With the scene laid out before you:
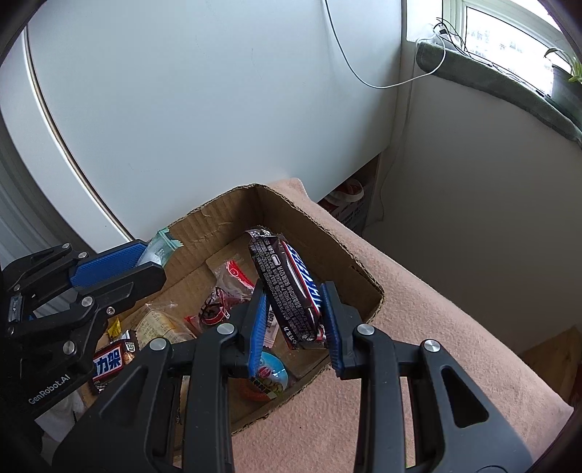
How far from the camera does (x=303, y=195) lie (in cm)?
30.6

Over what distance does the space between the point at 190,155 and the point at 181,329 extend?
0.17 m

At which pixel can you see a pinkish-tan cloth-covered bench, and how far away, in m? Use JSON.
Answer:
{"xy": [418, 309], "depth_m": 0.177}

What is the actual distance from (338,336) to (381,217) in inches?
30.40

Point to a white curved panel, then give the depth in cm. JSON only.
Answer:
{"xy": [182, 109], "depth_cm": 17.7}

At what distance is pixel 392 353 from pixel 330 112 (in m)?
0.36

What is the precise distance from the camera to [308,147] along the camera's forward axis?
1.135 feet

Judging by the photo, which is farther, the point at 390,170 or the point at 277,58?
the point at 390,170

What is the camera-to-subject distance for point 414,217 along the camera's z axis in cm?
65.2

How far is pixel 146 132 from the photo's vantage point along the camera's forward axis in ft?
0.54

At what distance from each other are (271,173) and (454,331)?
1.009 ft

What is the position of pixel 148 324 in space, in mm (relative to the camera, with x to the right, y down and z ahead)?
(-125, 82, 152)

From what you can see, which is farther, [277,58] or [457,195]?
[457,195]

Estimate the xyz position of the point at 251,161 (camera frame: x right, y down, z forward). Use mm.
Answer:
(-53, -91, 282)

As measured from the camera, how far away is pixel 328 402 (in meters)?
0.14

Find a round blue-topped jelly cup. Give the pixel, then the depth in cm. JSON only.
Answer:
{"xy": [271, 368], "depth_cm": 14.3}

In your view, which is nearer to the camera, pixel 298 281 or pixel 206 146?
pixel 298 281

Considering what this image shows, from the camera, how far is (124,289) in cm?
8.8

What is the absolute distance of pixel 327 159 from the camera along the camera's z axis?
0.40 m

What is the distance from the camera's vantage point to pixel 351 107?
36.2 cm

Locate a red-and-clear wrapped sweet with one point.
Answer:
(233, 280)
